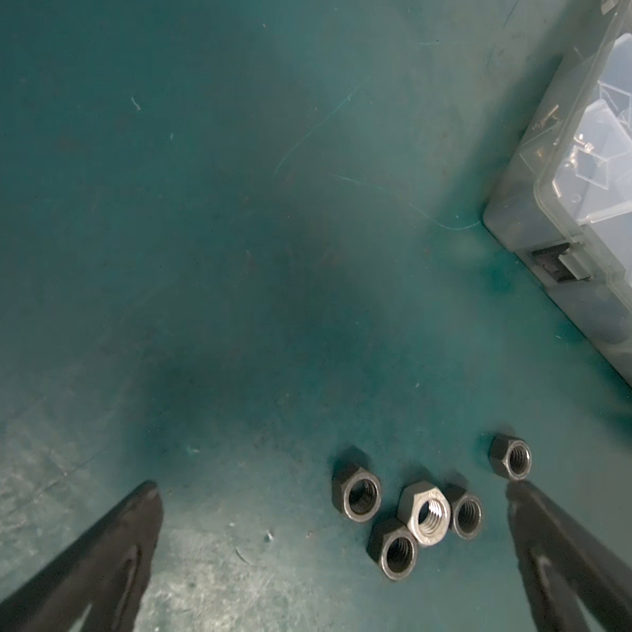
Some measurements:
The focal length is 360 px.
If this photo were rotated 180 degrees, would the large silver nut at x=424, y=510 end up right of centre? No
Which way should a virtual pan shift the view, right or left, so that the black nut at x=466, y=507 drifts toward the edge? Left
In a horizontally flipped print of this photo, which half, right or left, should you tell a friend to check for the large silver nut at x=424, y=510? Left
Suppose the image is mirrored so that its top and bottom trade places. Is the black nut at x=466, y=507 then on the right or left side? Right
